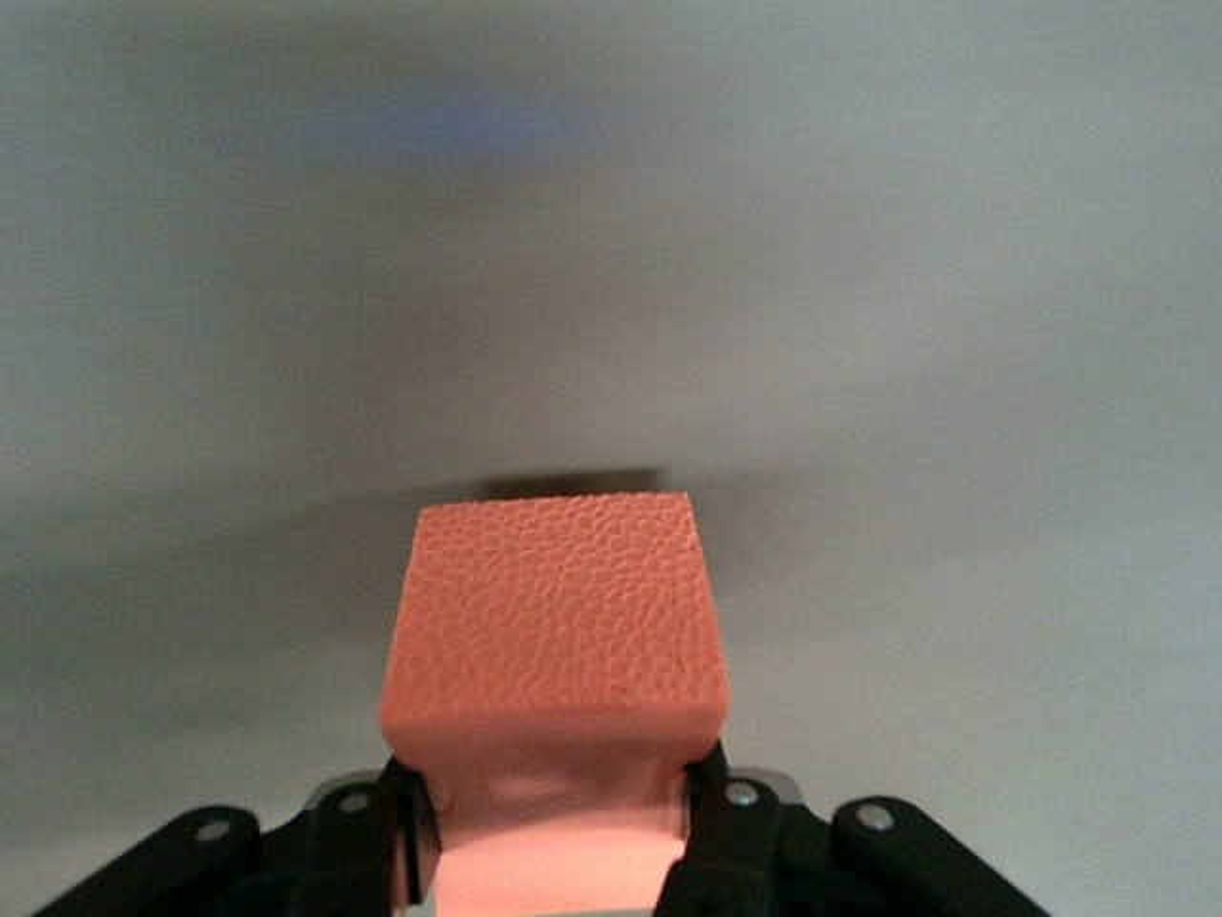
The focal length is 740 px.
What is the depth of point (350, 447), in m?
0.175
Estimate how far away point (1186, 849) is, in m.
0.326
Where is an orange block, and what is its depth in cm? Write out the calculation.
Position in the image: (558, 682)
Endpoints: (380, 716), (727, 695)
Span in the image = √((727 - 380)² + (716 - 695)²) = 348 px
Actual span ≈ 5.6 cm
Depth = focal length · actual span / span in the image = 740 · 5.6 / 348 = 11.9 cm
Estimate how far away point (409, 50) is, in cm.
13.2
